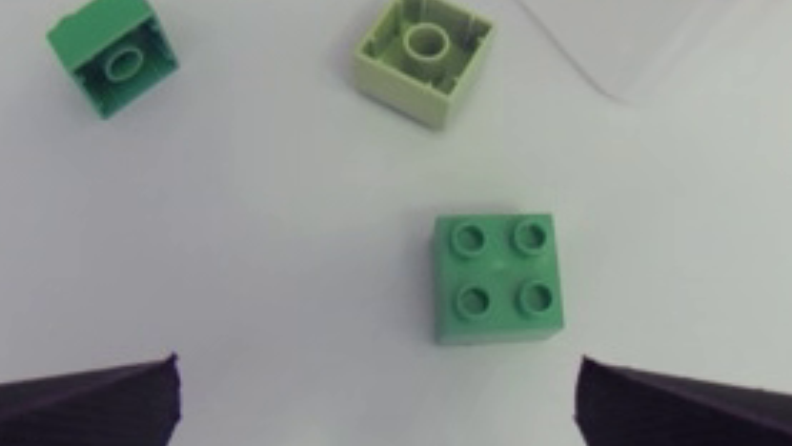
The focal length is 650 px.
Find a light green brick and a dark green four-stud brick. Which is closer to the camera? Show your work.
Light green brick: pixel (424, 52), depth ≈ 19.4 cm
Dark green four-stud brick: pixel (501, 278), depth ≈ 16.4 cm
Comparison: 16.4 < 19.4
Closer to the camera: dark green four-stud brick
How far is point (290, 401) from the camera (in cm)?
17.0
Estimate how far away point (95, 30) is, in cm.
17.3
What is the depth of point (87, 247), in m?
0.183
